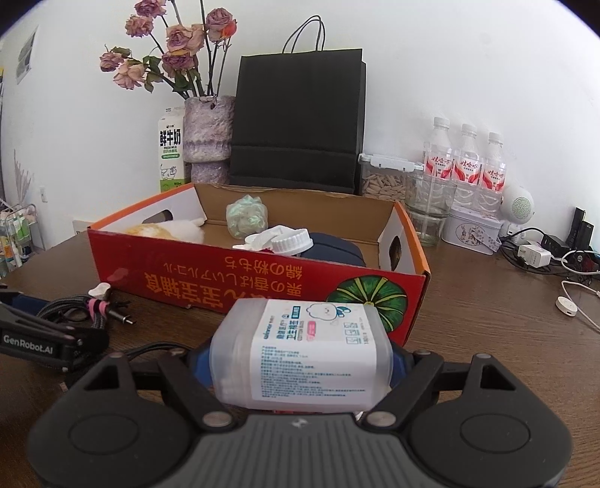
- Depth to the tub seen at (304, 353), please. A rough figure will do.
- around 10 cm
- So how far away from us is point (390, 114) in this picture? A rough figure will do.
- around 50 cm
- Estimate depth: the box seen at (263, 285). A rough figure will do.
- around 21 cm
